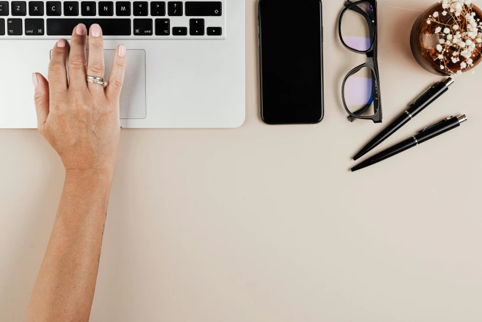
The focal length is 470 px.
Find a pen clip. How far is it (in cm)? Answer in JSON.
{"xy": [435, 124], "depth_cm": 53.5}
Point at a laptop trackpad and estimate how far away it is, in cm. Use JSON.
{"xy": [130, 82], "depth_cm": 51.1}
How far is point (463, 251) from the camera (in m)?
0.545
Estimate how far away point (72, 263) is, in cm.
48.1
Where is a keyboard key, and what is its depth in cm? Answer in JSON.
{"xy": [103, 23], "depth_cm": 50.2}
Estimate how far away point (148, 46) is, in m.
0.506
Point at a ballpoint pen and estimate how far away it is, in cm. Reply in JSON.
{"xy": [414, 140], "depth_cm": 52.9}
